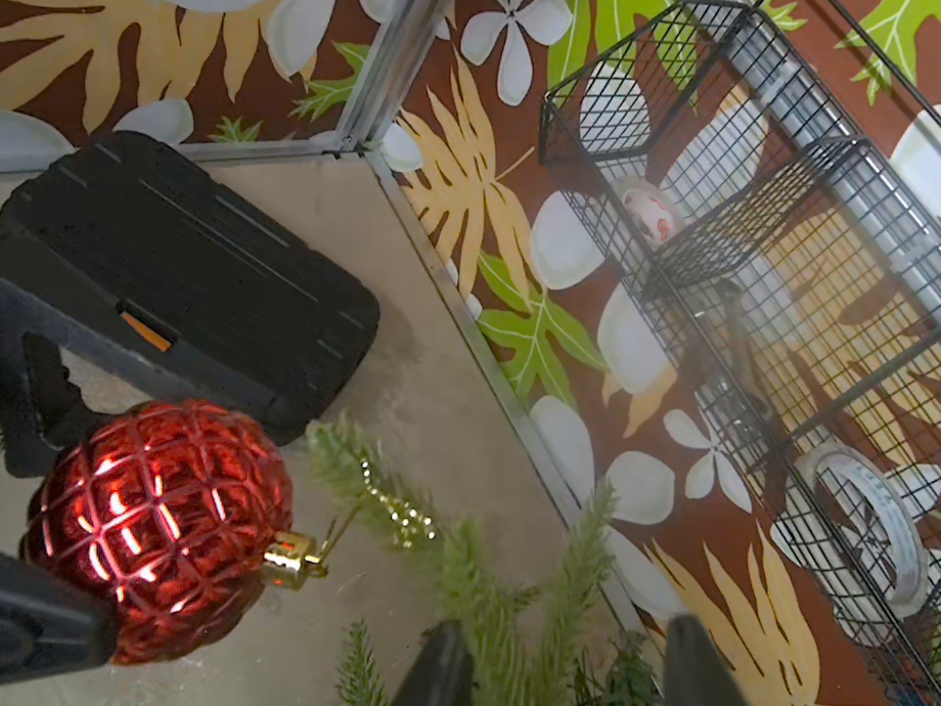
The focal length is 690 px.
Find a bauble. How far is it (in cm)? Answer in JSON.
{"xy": [163, 524], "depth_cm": 14.3}
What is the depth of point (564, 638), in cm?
19.4
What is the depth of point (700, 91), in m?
0.513
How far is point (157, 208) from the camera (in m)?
0.508
